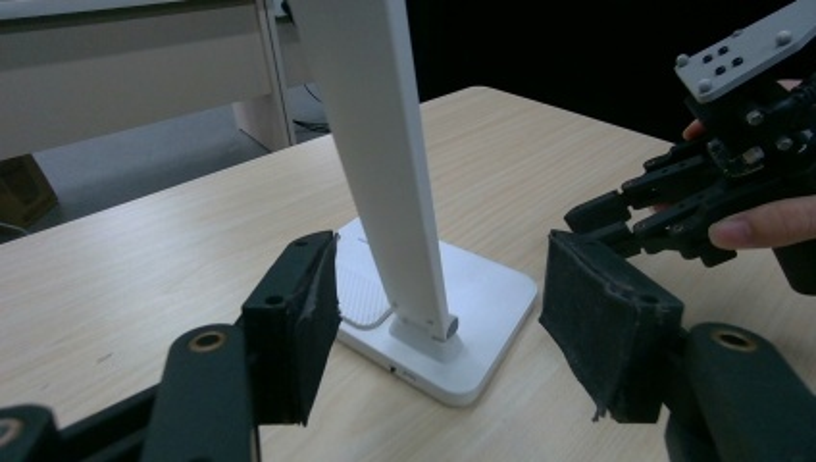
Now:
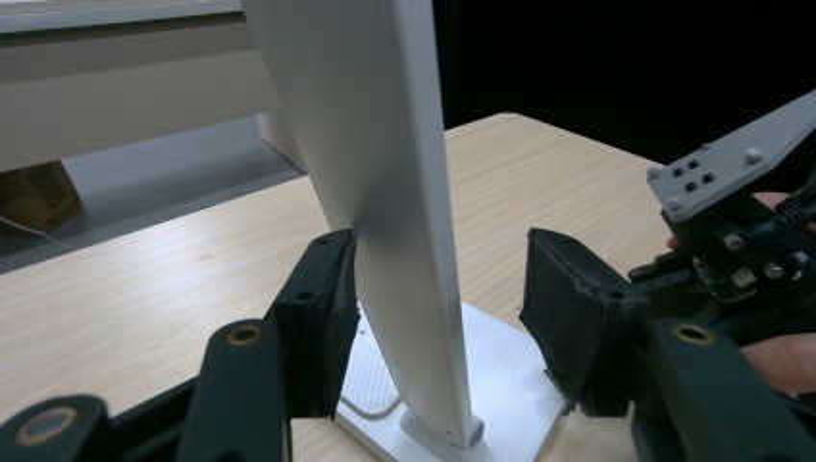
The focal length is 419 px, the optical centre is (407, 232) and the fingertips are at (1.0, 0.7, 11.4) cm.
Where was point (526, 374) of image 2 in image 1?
[499, 295]
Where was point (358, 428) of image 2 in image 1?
[356, 337]
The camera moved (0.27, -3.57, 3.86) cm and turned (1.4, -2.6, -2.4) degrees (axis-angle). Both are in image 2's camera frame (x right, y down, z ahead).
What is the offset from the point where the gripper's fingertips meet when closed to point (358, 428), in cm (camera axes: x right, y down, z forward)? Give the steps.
Same point in image 1: (356, 337)
Lens distortion: small
Without the rotation = (356, 337) rotated by (-1.4, 2.6, 2.4) degrees = (370, 346)
Parallax in y = 346 - 428 = -82 px
Pixels from centre = 346 - 232 = 114 px
Depth = (focal length · move down - pixels from centre · move ahead) / parallax = (419 · (-3.57) - 114 · 3.86) / (-82) = (-1495.83 - 440.04) / (-82) = -1935.87 / (-82) = 23.6 cm
Right of the camera = (x - centre x) · depth / focal length = (358 - 407) · 23.6 / 419 = -2.8 cm
Down from the camera = (y - centre y) · depth / focal length = (428 - 232) · 23.6 / 419 = 11.0 cm
Offset = (right, down, depth) - fingertips = (-2.8, 11.0, 23.6) - (1.0, 0.7, 11.4) = (-3.8, 10.3, 12.2) cm
Would the fingertips close on that exact spot? no
